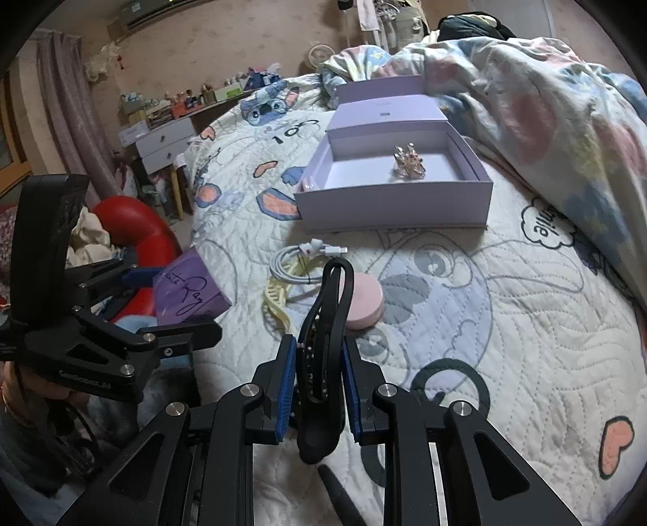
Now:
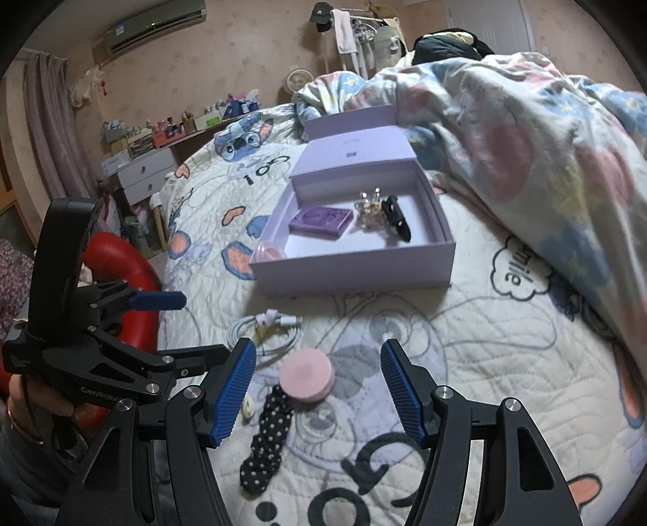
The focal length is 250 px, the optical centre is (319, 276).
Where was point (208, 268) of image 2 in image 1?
[243, 212]
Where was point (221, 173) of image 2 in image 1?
[248, 135]
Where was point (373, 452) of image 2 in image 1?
[427, 379]
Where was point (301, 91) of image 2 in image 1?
[327, 62]
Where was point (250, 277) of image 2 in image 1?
[287, 218]
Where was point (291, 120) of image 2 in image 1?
[317, 89]
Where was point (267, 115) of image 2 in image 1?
[293, 83]
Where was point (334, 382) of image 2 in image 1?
[383, 308]
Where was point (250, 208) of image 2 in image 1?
[282, 161]
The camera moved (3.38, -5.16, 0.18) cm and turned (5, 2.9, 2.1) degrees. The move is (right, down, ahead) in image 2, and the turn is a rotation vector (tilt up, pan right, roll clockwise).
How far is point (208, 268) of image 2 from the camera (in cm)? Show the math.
In image 1: (243, 212)
Lens distortion: too large to triangulate
Depth ≈ 37.1 cm
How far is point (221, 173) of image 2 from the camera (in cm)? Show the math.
In image 1: (248, 135)
Lens distortion: too large to triangulate
Depth ≈ 67.9 cm
